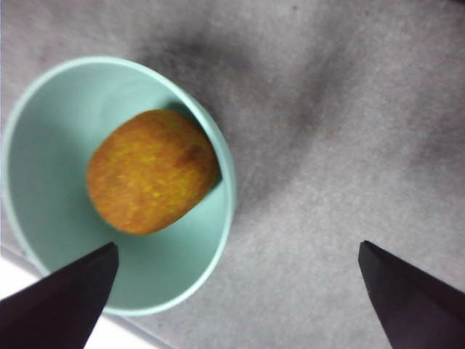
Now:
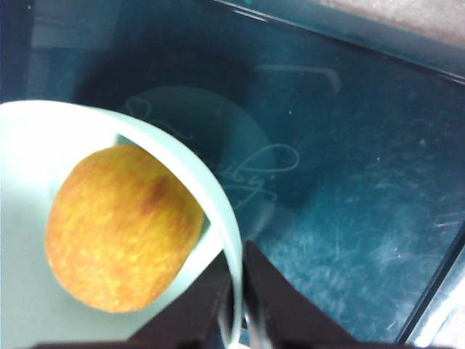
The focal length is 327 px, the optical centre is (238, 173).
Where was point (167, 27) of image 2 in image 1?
out of view
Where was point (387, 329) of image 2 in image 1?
out of view
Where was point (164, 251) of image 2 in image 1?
moved
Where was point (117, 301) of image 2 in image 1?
moved
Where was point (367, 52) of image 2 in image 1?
out of view
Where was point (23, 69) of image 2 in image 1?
out of view
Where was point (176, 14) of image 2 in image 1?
out of view
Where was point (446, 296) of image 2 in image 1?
out of view
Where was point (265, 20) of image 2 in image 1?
out of view
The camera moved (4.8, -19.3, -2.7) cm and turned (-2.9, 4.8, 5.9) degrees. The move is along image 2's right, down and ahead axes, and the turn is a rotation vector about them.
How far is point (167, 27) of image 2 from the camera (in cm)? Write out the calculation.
Same point in image 1: out of view, so can't triangulate
Depth ≈ 13.6 cm
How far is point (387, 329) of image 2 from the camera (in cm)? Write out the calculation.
Same point in image 1: out of view, so can't triangulate
Depth ≈ 15.5 cm
